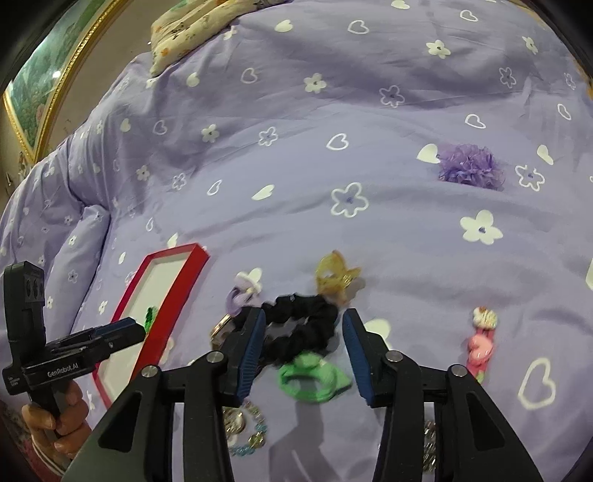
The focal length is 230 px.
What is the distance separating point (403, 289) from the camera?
167mm

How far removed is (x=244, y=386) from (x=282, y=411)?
107 millimetres

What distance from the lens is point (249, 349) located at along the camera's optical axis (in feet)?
0.276

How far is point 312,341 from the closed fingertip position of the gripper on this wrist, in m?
0.038

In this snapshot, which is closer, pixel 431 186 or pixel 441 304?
pixel 441 304

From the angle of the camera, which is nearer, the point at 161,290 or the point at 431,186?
the point at 431,186

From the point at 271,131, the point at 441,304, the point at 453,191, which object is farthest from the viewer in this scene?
the point at 271,131

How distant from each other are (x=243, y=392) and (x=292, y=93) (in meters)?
0.464

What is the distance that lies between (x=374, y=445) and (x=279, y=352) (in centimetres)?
9.9

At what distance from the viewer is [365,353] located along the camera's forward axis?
85 mm

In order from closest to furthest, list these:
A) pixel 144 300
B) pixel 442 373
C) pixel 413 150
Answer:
pixel 442 373 < pixel 413 150 < pixel 144 300

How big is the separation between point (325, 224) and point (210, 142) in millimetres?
363

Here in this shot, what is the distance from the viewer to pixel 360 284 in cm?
18.8

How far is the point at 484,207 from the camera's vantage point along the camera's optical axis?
6.47 inches

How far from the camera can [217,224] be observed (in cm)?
35.0

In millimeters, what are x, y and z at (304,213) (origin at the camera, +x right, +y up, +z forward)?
(4, 49, 268)

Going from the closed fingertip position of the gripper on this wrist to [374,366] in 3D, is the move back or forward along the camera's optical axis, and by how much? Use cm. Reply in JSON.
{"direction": "back", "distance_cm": 5.4}

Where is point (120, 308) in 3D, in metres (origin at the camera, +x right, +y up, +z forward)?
(-0.362, -0.108, 0.341)

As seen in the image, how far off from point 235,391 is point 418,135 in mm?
357

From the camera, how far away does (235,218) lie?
1.085 feet

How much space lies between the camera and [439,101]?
26.6 centimetres

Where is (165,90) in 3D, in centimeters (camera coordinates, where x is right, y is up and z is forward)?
(-32.7, 39.4, 36.9)

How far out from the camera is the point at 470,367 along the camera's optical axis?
104 mm

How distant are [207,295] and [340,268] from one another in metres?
0.179

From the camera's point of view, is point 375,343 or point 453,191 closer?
point 375,343

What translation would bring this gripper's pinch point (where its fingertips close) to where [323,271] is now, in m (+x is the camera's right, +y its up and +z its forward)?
(0.016, 0.024, 0.043)

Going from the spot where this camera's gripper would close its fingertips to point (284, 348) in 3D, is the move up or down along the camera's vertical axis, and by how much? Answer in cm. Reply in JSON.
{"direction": "down", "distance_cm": 3.3}
